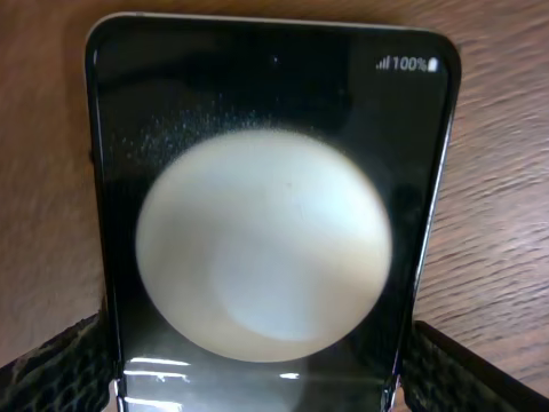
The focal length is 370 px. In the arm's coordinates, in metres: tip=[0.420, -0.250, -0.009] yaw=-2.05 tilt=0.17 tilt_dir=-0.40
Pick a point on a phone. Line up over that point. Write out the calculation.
Phone: at (197, 78)
Going straight down, the gripper lands at: (261, 338)
Error right in the image: about -0.012 m
Error up in the image: about 0.062 m
Image right, in the arm's axes = (cos(yaw), sin(yaw)) = (cos(-2.05), sin(-2.05)) = (-0.461, -0.887)
Image up, in the arm's axes = (-sin(yaw), cos(yaw)) = (0.887, -0.461)
Move = error right * image right + error up * image up = -0.012 * (-0.461, -0.887) + 0.062 * (0.887, -0.461) = (0.061, -0.018) m
Goal = tip + move = (0.420, -0.250) + (0.061, -0.018) = (0.481, -0.268) m
Length of the move = sqrt(0.061^2 + (-0.018)^2) = 0.064 m
Already lined up (within 0.02 m)? 0.064 >= 0.02, so no
